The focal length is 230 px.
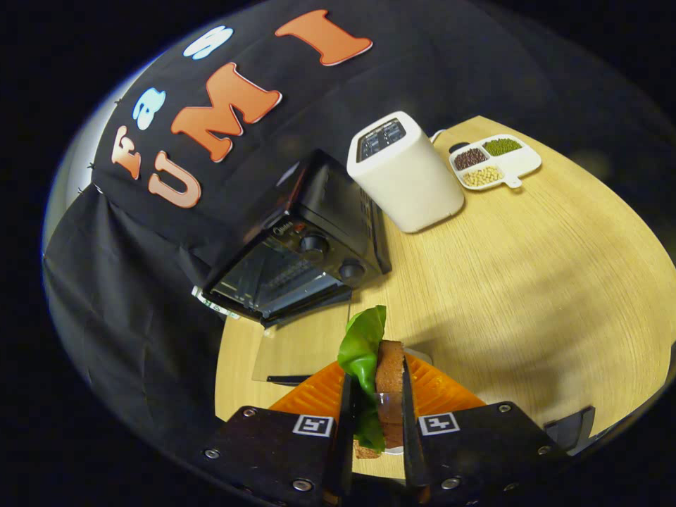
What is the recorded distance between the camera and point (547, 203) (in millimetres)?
214

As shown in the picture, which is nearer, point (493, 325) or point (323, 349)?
point (493, 325)

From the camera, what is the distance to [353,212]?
351 mm

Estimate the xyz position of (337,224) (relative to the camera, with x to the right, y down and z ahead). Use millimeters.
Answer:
(-1, -42, 294)

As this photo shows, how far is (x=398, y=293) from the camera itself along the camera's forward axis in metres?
0.319

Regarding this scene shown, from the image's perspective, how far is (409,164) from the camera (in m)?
0.254

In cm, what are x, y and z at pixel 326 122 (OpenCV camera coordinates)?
(-4.9, -42.0, 55.2)

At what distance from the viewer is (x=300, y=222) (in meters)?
0.256

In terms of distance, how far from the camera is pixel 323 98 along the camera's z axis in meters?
0.487

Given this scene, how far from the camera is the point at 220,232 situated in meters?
0.938

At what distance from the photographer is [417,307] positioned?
11.30 inches

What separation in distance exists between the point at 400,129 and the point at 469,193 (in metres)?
0.159

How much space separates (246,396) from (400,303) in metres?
0.516

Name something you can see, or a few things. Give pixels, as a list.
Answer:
- green leaf (364, 348)

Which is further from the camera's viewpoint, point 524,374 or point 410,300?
point 410,300

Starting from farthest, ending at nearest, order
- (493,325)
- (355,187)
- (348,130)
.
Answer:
1. (348,130)
2. (355,187)
3. (493,325)

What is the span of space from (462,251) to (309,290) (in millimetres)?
276
